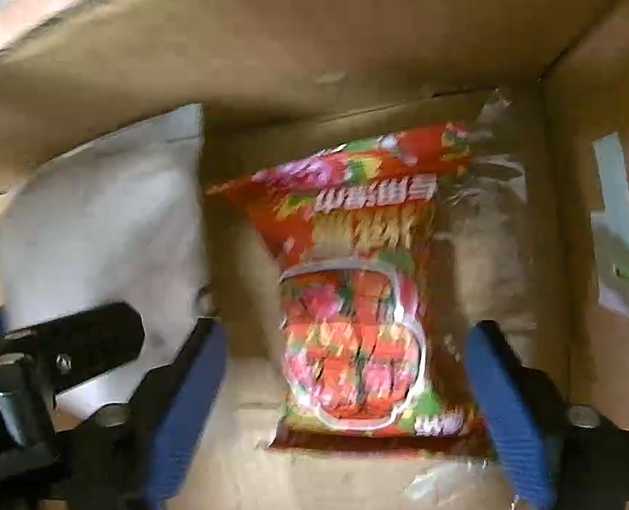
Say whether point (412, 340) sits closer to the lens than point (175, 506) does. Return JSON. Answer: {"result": true}
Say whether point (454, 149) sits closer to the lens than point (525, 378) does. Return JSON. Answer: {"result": false}
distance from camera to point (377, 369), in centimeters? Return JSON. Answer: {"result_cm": 12.6}
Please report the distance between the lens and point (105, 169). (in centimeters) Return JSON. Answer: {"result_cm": 13.3}
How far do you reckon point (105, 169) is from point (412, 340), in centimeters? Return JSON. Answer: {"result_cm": 10.9}
